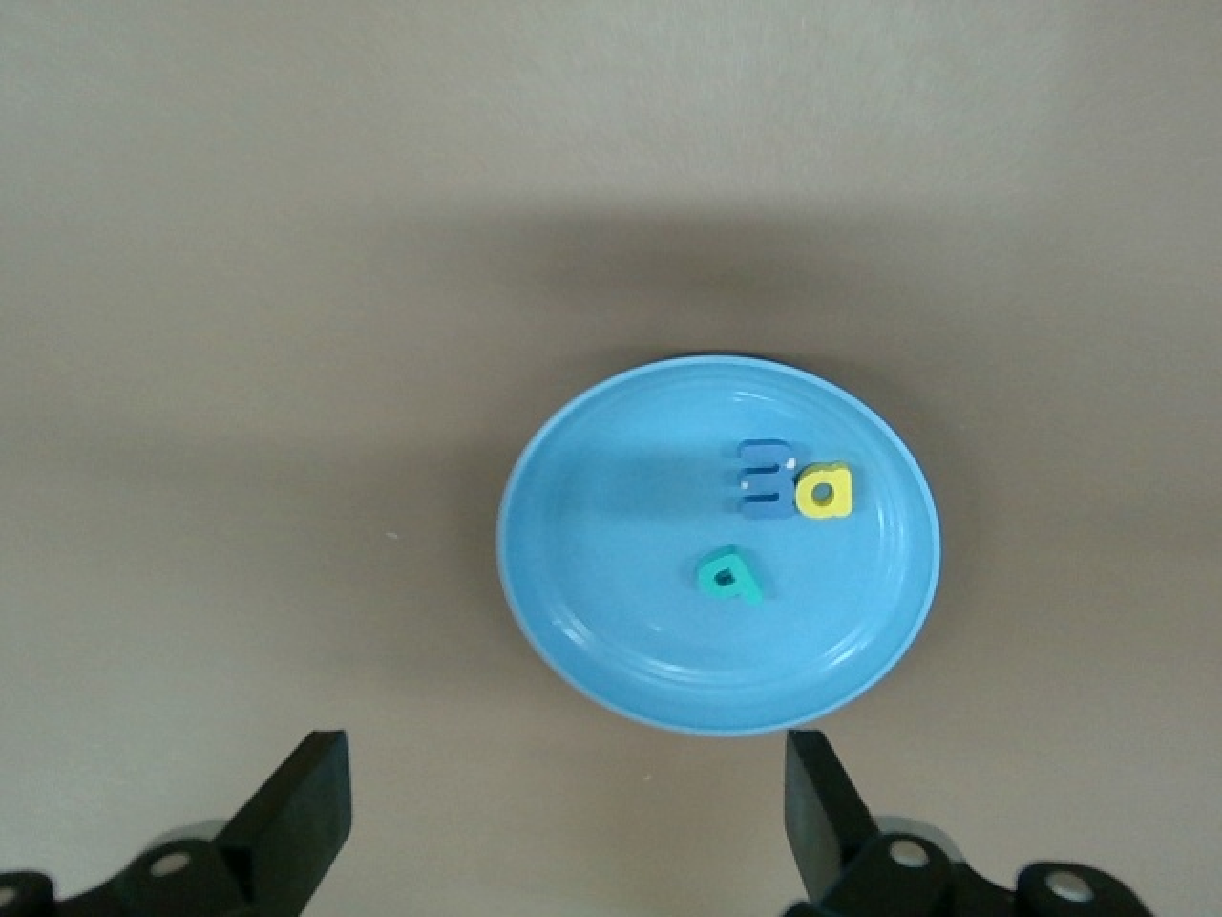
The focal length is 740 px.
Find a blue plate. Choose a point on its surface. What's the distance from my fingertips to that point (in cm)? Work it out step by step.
Where the fingertips would meet: pixel (570, 746), depth ≈ 16.4 cm
Blue plate: pixel (621, 495), depth ≈ 34.6 cm
Forward = object depth - fingertip depth = 34.6 - 16.4 = 18.2 cm
Right of the fingertips ≈ 1.2 cm
Down from the fingertips ≈ -4.9 cm
Straight-line distance = sqrt(forward^2 + right^2 + down^2) = sqrt(18.2^2 + 1.2^2 + (-4.9)^2) = 18.9 cm
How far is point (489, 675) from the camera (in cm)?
40.7
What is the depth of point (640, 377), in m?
0.31
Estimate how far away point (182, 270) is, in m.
0.33
